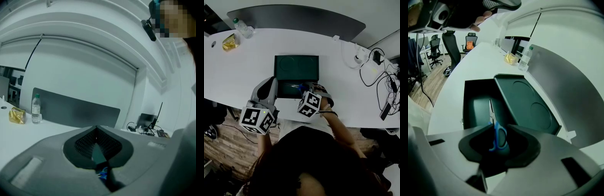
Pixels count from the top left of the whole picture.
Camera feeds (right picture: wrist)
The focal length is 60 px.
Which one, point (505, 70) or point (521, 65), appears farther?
point (521, 65)

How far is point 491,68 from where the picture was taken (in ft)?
1.193

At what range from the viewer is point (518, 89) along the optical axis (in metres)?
0.189

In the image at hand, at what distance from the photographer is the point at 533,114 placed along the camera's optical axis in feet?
0.478

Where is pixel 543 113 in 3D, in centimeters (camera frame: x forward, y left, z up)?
(16.0, -11.5, -4.6)

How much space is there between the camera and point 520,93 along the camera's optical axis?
7.09 inches

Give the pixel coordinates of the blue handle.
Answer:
(497, 138)

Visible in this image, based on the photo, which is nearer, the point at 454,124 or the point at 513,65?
the point at 454,124

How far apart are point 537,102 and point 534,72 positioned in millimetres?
385

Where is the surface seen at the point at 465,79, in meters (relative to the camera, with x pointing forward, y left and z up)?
(0.234, 0.194, 0.088)

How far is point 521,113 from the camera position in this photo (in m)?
0.136

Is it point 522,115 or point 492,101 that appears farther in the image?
point 492,101

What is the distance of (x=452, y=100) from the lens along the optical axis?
0.521 feet

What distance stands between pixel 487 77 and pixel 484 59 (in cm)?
29.2

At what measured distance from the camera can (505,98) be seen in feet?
0.488

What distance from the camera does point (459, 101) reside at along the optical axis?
0.546 ft

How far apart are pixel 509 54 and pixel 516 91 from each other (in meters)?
0.552

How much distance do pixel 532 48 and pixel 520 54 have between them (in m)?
1.934
